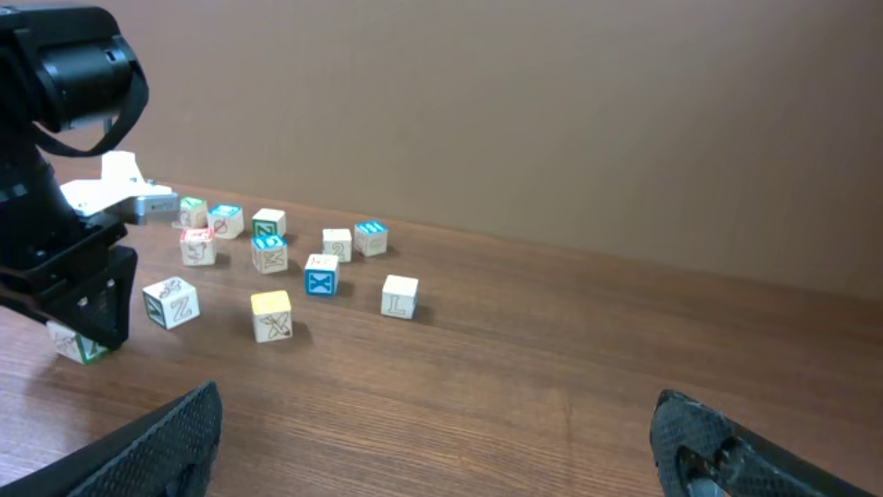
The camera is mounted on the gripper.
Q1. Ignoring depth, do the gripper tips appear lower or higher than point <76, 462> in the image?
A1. higher

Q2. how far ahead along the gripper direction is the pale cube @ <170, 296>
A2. 0.246 m

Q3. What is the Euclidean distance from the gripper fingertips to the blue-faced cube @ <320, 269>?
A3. 0.365 m

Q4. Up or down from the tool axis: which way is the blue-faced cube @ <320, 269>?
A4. down

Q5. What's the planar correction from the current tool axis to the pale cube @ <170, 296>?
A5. left: 0.224 m, down: 0.120 m

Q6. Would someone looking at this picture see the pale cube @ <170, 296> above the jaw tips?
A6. yes

